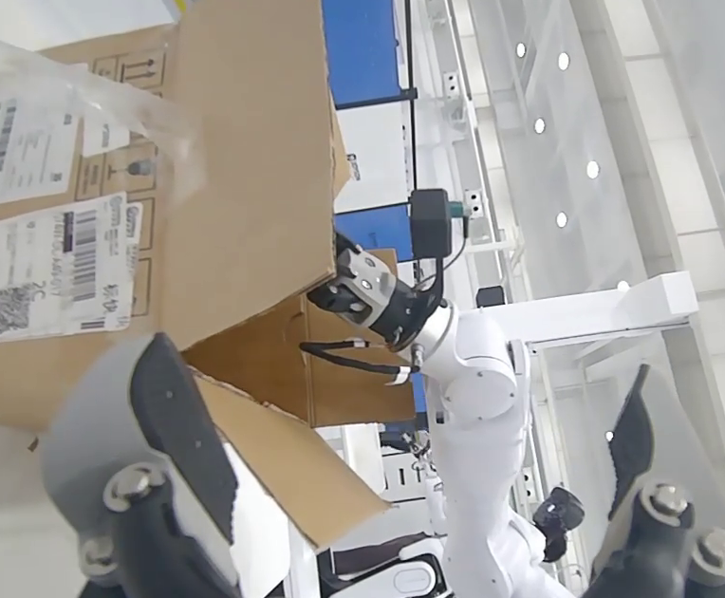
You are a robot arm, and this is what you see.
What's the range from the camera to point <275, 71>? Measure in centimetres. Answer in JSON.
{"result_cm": 23.9}

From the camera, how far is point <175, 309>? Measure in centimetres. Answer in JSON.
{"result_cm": 23.8}

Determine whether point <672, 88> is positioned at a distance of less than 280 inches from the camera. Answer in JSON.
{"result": true}

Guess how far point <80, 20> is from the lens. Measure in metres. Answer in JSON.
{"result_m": 1.549}

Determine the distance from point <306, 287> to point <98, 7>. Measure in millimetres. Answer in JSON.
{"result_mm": 1974}

